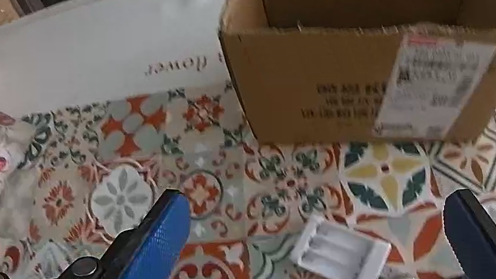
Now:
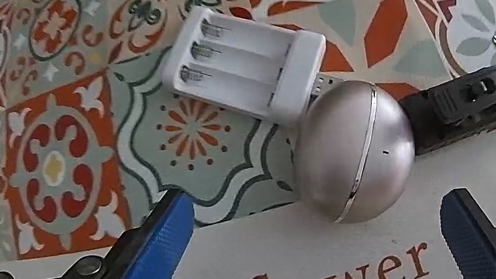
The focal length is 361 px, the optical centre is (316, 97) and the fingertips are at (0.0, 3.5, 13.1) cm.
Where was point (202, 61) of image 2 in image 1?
[314, 249]
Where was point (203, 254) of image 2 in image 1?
out of view
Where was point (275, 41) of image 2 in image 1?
[360, 243]
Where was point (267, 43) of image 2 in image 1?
[355, 243]
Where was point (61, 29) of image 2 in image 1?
[206, 199]
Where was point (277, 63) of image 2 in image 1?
[360, 256]
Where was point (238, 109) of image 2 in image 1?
out of view
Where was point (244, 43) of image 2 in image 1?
[341, 241]
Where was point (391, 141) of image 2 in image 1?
out of view
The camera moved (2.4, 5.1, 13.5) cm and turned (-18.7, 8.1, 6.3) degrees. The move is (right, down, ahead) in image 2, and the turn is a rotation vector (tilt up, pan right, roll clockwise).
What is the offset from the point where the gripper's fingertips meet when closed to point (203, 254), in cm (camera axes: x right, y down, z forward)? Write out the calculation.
In image 1: out of view, so can't triangulate
Depth by eye ~ 15.8 cm
Right of the camera ~ -5.5 cm
Down from the camera ~ 7.6 cm
Offset = (right, down, depth) - fingertips = (-5.5, 7.6, 15.8) - (0.0, 3.5, 13.1) = (-5.5, 4.1, 2.7) cm
Between the fingers? no
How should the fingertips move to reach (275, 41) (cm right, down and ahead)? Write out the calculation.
In image 1: (360, 243)
Lens distortion: too large to triangulate
Depth by eye ~ 18.4 cm
Right of the camera = (x - centre x) * depth / focal length = (275 - 316) * 18.4 / 361 = -2.1 cm
Down from the camera = (y - centre y) * depth / focal length = (41 - 97) * 18.4 / 361 = -2.9 cm
Offset = (right, down, depth) - fingertips = (-2.1, -2.9, 18.4) - (0.0, 3.5, 13.1) = (-2.1, -6.4, 5.3) cm
Between the fingers? no
